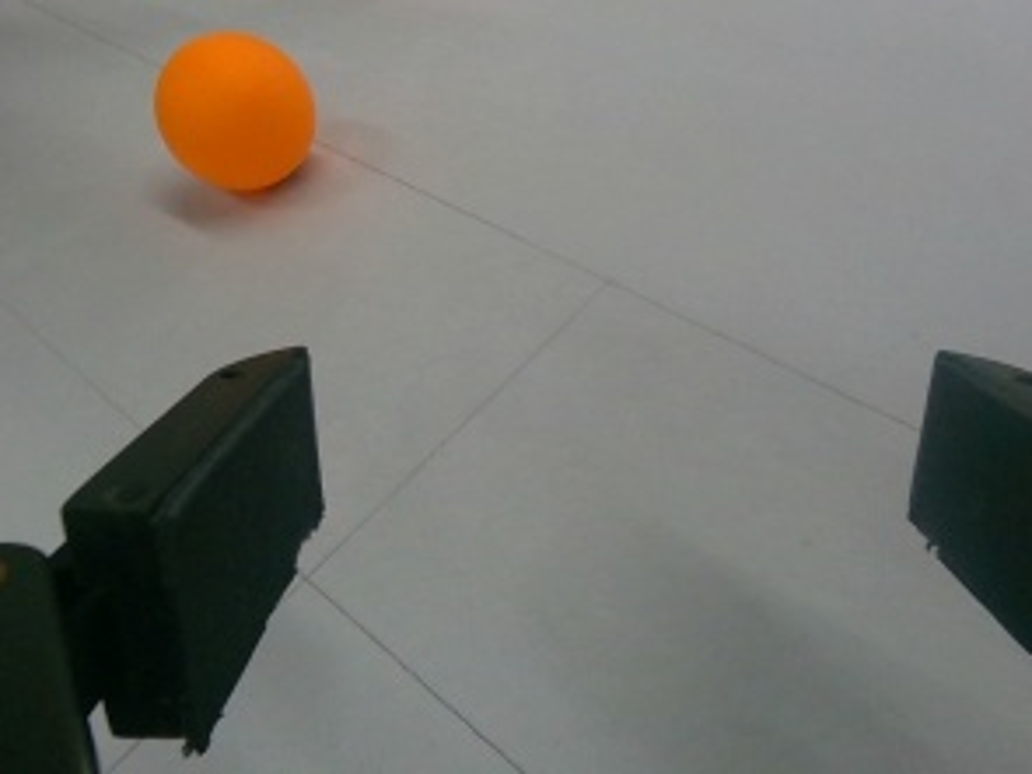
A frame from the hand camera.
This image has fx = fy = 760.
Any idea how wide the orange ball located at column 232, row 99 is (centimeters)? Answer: I'd say 3.8 cm.
